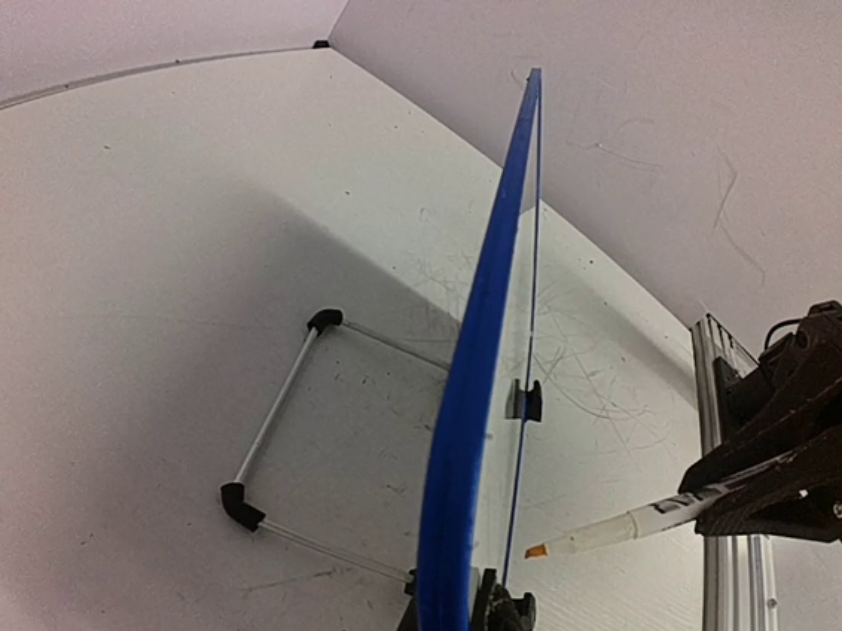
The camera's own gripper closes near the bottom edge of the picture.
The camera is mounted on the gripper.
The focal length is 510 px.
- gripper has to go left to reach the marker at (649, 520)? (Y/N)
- N
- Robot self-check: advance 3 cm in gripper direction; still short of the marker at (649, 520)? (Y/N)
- Y
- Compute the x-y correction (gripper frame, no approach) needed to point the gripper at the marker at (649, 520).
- 5.7 cm to the right and 2.3 cm down
